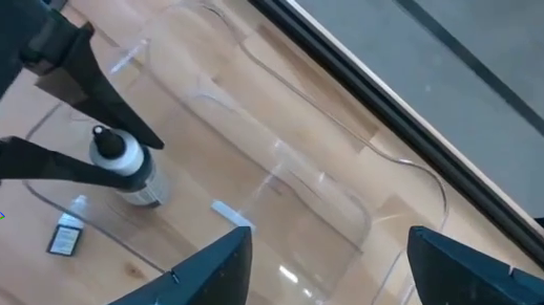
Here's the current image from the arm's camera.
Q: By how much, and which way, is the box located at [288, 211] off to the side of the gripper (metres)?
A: left 0.029 metres
